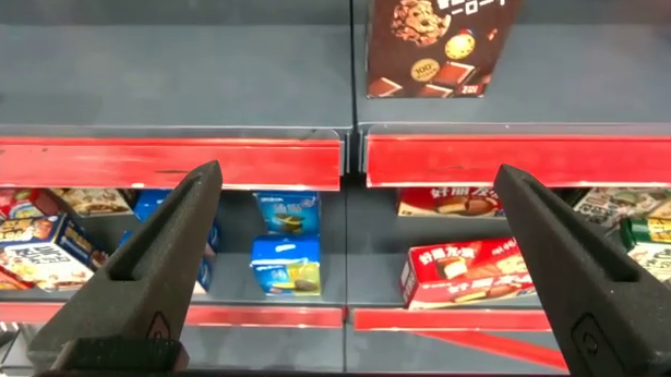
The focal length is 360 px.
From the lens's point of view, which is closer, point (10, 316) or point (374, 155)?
point (374, 155)

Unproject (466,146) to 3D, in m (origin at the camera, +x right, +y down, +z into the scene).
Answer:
(0.096, -0.031, 0.263)

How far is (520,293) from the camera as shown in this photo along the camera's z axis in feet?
1.83

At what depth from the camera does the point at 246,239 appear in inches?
24.12

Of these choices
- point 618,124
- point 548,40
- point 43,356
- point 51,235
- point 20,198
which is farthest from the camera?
point 20,198

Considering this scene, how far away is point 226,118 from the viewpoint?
0.922ft

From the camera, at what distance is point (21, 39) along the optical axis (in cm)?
33.1

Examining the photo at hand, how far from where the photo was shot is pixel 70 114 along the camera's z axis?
27.7cm

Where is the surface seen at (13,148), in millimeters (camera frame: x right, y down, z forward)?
(-241, -30, 264)

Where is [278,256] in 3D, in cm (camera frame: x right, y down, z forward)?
(-7.8, 9.3, 48.7)

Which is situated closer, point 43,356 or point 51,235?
point 43,356

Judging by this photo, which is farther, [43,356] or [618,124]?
[618,124]

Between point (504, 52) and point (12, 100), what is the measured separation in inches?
16.19

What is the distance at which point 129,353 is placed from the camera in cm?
6.0

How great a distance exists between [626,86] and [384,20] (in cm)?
21.1

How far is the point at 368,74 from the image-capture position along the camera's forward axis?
0.873ft

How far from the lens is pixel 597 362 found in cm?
7.5

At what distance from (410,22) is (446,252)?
36.5 cm

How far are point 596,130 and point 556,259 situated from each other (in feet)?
0.75

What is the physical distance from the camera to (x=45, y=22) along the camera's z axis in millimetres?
348

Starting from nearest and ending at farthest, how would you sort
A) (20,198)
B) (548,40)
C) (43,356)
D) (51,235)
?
(43,356) → (548,40) → (51,235) → (20,198)

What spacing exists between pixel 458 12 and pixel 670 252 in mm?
500

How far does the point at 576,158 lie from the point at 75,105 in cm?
39.2
